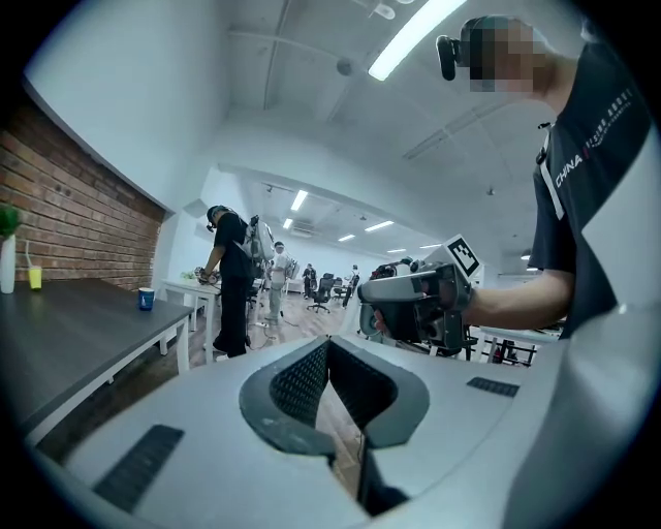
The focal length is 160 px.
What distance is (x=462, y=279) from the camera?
6.44 inches

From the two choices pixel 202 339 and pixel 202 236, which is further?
pixel 202 236

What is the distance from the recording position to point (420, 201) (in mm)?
2607

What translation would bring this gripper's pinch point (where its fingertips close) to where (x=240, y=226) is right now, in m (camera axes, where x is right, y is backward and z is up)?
(-0.863, -1.244, 0.381)

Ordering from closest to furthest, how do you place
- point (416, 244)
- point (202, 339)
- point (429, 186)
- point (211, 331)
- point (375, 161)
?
point (211, 331), point (202, 339), point (375, 161), point (429, 186), point (416, 244)

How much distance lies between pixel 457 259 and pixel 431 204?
3.371 meters

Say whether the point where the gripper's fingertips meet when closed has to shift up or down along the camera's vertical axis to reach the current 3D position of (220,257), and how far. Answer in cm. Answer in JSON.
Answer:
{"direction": "up", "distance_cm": 8.4}

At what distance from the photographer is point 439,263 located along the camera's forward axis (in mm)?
187

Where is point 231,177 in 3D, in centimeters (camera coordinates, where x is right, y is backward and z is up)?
(-195.1, -259.7, 167.5)

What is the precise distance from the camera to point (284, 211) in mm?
4913

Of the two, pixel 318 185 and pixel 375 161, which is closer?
pixel 318 185

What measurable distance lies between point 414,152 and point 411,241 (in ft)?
10.291

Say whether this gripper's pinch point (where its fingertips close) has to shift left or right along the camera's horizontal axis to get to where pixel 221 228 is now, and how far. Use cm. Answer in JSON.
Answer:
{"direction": "left", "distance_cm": 101.0}

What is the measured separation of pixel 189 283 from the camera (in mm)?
1216

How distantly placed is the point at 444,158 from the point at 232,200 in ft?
14.605

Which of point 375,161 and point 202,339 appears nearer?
point 202,339

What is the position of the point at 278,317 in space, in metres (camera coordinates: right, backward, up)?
(-1.158, -3.307, -1.280)

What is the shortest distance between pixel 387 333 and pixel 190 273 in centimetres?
214.0

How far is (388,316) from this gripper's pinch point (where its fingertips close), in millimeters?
134

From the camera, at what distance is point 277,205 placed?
4.572 m

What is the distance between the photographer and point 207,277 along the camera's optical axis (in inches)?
52.55

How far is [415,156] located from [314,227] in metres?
3.629

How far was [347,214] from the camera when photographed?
4.679 metres

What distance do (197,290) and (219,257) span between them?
0.362 m

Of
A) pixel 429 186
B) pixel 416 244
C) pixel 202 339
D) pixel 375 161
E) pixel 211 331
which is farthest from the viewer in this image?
pixel 416 244

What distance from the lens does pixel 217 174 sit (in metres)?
1.512

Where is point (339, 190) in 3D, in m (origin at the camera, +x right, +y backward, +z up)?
(0.128, -1.989, 0.948)
